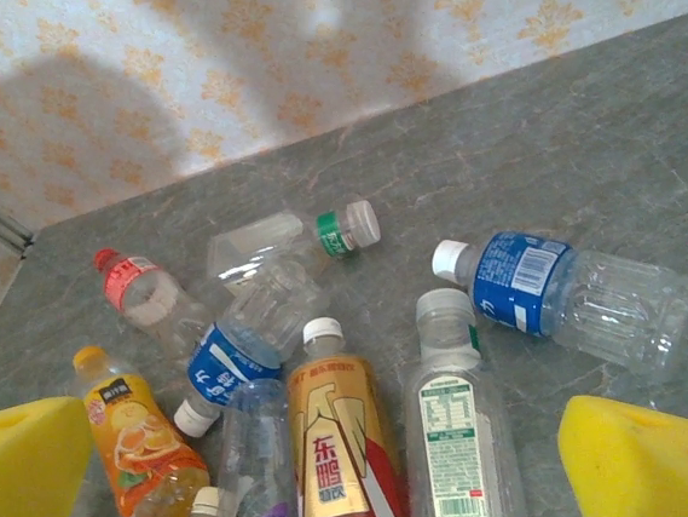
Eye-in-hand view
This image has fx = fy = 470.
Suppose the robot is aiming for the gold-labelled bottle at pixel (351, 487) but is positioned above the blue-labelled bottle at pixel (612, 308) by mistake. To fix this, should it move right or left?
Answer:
left
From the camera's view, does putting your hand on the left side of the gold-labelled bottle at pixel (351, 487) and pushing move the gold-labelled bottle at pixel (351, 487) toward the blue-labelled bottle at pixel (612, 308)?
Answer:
yes
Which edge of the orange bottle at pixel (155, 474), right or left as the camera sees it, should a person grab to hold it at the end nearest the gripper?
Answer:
right
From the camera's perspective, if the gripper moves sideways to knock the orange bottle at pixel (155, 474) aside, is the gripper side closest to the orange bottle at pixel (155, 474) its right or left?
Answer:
left
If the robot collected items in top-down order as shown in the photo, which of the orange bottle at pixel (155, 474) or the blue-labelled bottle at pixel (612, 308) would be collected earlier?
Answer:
the blue-labelled bottle
